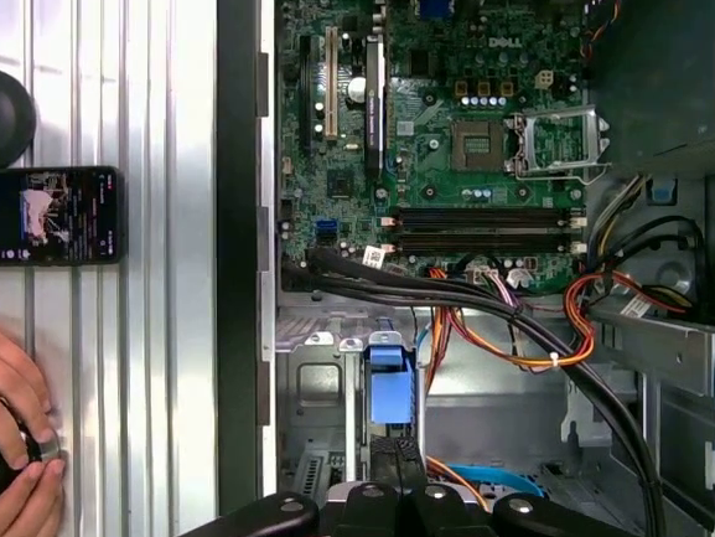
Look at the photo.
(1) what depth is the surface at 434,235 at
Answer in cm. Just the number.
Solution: 38.7
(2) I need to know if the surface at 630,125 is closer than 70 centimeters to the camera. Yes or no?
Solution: yes
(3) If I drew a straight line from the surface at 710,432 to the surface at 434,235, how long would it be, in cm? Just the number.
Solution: 21.5
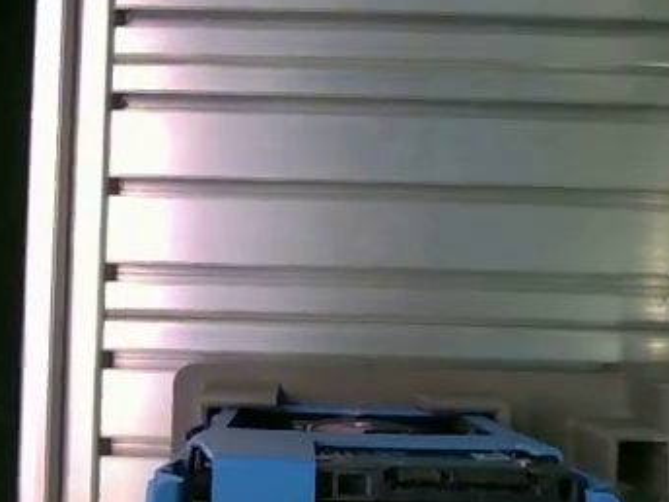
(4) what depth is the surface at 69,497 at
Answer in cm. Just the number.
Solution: 34.2
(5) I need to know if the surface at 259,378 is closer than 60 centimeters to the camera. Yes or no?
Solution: yes
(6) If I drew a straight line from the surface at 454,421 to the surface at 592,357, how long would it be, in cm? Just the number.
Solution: 9.1
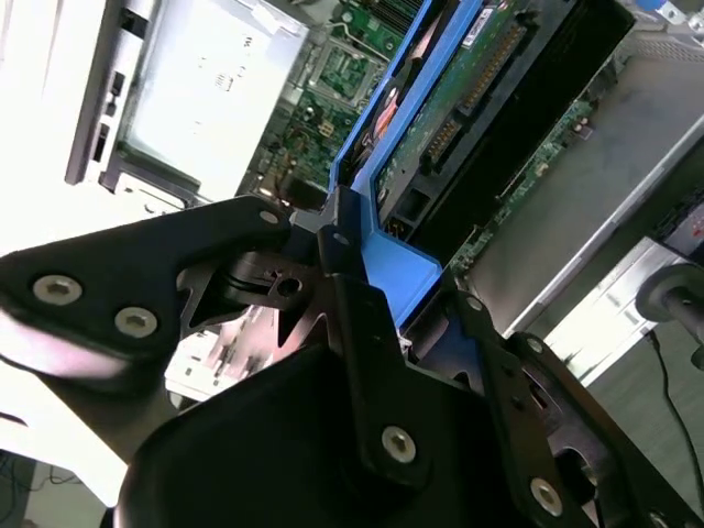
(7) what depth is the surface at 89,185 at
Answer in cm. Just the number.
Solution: 28.4
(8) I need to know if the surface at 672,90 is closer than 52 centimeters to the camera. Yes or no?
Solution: yes
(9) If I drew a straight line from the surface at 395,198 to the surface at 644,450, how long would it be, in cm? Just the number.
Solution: 247.3
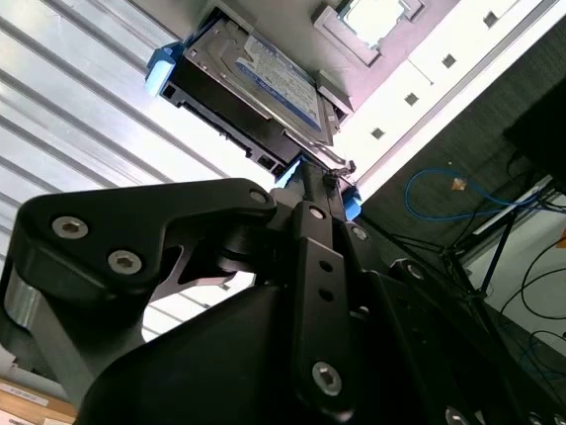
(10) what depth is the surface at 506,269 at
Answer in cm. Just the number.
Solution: 132.3
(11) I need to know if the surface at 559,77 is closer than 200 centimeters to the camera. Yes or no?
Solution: yes
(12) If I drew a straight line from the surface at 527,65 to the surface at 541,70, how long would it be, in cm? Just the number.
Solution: 4.4
